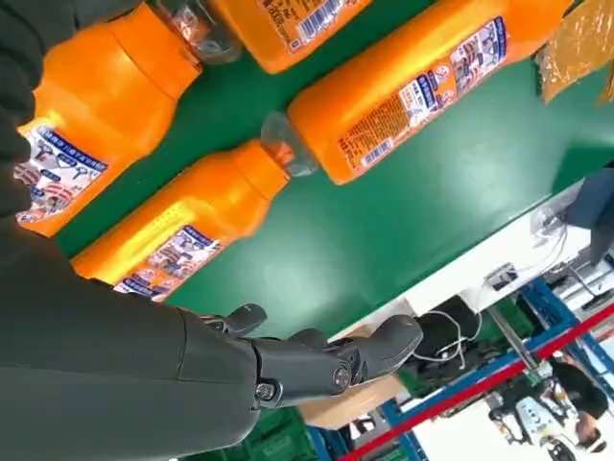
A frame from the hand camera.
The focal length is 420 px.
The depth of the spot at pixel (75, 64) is 222 millimeters.
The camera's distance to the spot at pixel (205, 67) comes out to 307 millimeters.
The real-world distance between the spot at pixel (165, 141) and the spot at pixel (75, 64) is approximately 117 millimeters.
